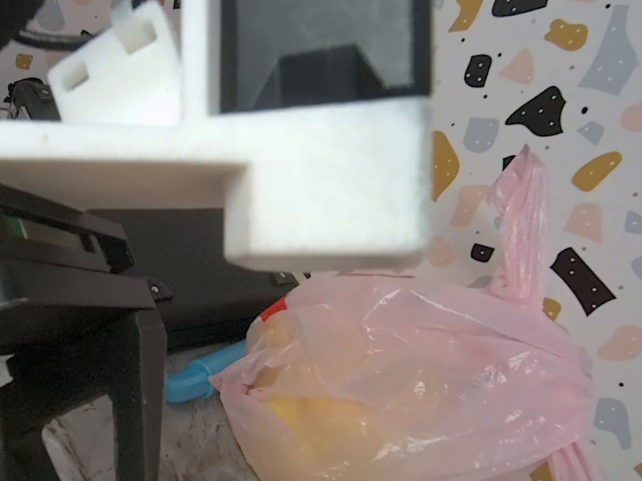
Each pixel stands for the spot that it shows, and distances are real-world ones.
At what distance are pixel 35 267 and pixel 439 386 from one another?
13.34 inches

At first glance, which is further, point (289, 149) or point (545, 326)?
point (545, 326)

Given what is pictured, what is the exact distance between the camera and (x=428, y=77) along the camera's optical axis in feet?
0.275

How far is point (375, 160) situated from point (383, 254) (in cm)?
1.3

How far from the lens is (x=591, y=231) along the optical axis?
542 mm

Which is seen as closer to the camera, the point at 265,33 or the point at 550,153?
the point at 265,33

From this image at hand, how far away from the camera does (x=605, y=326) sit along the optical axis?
21.14 inches

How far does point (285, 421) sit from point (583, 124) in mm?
351

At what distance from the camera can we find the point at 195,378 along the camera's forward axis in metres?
0.408

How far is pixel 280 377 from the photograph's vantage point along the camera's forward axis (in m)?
0.387

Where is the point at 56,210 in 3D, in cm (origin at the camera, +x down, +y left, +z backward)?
(-0.7, 5.8, -10.8)

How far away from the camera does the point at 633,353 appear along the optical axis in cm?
52.6

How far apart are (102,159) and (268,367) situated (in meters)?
0.320

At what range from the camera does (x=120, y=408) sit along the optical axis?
4.99 inches

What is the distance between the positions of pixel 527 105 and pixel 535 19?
6.6 cm

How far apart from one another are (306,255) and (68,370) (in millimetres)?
84

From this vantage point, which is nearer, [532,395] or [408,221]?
[408,221]

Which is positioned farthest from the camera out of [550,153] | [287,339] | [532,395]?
[550,153]

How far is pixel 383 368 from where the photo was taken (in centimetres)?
39.5

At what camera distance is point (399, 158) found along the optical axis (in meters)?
0.084

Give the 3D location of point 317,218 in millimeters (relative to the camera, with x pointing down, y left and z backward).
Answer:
(-3, 1, -85)

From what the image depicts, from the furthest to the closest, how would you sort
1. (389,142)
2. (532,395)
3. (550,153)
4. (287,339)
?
(550,153)
(287,339)
(532,395)
(389,142)

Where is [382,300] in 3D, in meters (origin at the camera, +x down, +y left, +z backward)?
(0.042, -0.039, -0.411)
